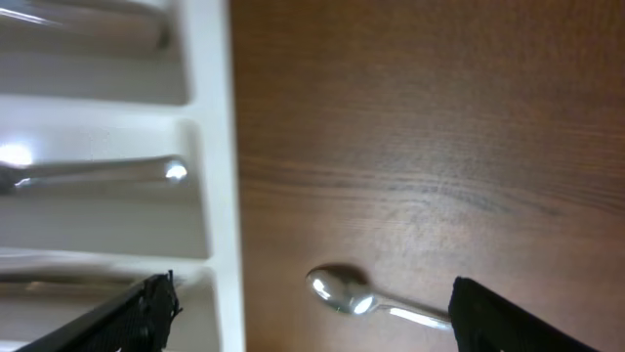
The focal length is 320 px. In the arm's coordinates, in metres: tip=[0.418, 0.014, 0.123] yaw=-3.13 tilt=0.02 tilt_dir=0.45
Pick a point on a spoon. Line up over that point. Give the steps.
Spoon: at (337, 282)
Spot straight below the gripper: (313, 144)
Error right in the picture ≈ 0.021 m
Error up in the picture ≈ -0.130 m
Picture right, in the arm's axes = (cos(yaw), sin(yaw)) = (cos(-3.13), sin(-3.13)) = (-1.000, -0.012)
Picture up, in the arm's axes = (-sin(yaw), cos(yaw)) = (0.012, -1.000)
Move = error right × picture right + error up × picture up = 0.021 × (-1.000, -0.012) + (-0.130) × (0.012, -1.000) = (-0.023, 0.130) m
Goal = tip + move = (0.418, 0.014) + (-0.023, 0.130) = (0.395, 0.144) m
Distance to move = √((-0.023)² + 0.130²) = 0.132 m
Lined up to begin with (within 0.02 m)? 0.132 ≥ 0.02, so no
